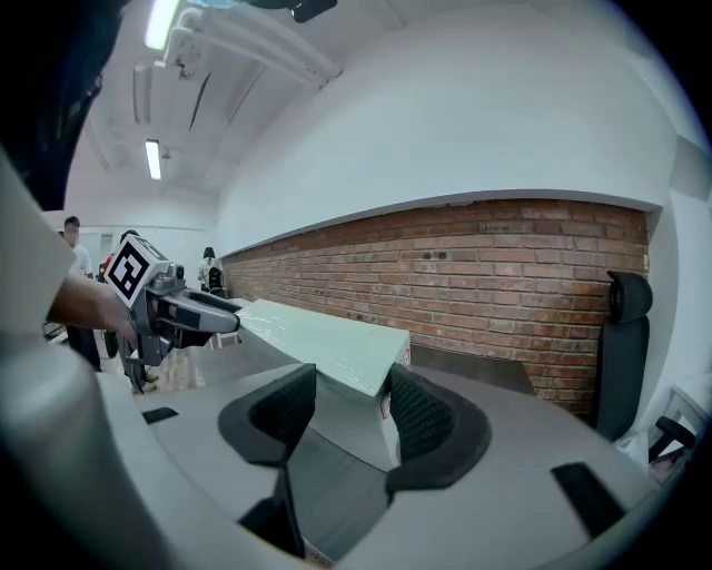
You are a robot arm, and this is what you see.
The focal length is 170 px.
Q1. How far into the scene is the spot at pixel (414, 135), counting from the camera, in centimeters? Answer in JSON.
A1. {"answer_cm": 61.2}

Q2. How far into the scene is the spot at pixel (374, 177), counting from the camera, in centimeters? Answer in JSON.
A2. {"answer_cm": 75.6}

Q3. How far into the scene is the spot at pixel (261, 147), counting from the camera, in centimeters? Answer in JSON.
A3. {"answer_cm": 166.3}

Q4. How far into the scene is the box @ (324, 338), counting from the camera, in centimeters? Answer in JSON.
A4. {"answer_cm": 11.8}

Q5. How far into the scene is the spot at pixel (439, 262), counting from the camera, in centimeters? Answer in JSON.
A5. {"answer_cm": 72.5}

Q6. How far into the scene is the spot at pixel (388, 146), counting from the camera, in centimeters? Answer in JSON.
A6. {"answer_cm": 69.4}

